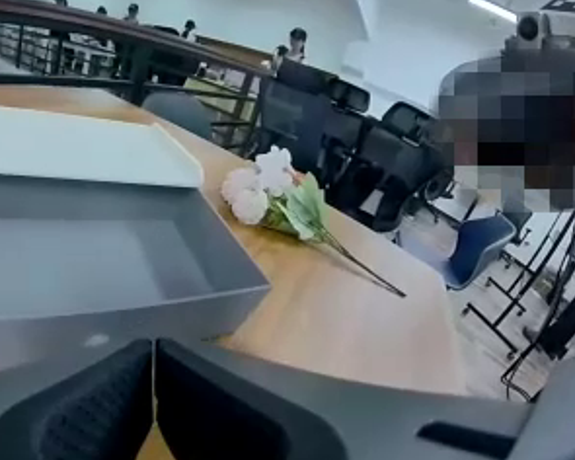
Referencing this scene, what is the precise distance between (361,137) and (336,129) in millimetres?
312

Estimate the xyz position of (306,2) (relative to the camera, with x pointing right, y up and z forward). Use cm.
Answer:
(67.0, 392.7, 466.6)

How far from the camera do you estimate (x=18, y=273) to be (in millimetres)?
158

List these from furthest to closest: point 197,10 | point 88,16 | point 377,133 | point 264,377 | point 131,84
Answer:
point 197,10 → point 377,133 → point 131,84 → point 88,16 → point 264,377

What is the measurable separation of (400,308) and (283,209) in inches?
8.12

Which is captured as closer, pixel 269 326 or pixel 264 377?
pixel 264 377

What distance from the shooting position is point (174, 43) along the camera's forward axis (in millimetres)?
1072

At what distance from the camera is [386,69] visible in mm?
5094

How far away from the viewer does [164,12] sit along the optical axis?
456.4cm

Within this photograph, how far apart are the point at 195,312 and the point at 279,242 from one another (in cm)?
23.2

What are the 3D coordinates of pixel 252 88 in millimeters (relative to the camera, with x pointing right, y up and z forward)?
(-218, 1125, 2254)

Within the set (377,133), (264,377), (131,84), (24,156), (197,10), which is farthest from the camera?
(197,10)

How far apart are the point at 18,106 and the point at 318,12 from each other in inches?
225.75

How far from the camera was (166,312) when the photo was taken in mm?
160

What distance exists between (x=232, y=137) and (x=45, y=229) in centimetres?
232.9

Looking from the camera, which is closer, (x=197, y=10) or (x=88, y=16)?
(x=88, y=16)

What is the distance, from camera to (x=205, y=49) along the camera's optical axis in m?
1.288

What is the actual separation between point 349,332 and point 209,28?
613.1 centimetres

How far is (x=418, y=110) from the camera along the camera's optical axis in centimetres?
167.0

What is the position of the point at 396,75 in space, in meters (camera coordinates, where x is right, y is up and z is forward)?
(2.067, 2.581, 5.105)

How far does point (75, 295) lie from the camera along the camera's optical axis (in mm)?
179

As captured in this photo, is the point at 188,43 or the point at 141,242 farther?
the point at 188,43

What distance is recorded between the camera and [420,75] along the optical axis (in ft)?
16.469
